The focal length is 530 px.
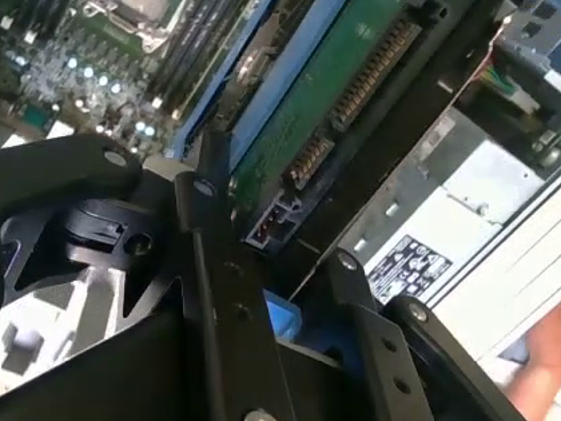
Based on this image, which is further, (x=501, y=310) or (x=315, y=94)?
(x=501, y=310)

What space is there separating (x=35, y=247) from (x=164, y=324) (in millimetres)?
31

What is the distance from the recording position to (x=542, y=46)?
0.36 m

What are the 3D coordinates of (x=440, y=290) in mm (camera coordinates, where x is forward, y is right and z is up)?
(432, 125, -63)

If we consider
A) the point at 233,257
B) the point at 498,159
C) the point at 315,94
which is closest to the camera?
the point at 233,257

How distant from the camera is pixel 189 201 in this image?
0.359 feet

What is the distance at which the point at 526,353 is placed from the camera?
94.0 centimetres

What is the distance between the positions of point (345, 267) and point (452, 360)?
0.103ft

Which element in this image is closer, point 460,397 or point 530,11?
point 460,397

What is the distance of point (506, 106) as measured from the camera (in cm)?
44.3

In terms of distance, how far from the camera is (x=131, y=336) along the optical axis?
3.10 inches

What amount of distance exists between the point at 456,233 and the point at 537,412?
2.194 ft

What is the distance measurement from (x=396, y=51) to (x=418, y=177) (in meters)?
0.31

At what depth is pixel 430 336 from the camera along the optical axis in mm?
115

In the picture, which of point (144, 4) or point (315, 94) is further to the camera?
point (144, 4)

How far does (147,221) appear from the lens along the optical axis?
10.9cm

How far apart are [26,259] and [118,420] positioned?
0.04m

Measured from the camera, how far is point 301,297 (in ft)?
0.42

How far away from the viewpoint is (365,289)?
12.4cm

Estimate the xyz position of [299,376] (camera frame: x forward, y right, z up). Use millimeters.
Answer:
(89, 3, -28)

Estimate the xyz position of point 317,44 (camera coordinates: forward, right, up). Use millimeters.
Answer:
(136, 9, 43)

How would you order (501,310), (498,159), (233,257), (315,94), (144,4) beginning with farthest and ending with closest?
(501,310), (144,4), (498,159), (315,94), (233,257)

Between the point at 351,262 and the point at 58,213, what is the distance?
70 mm
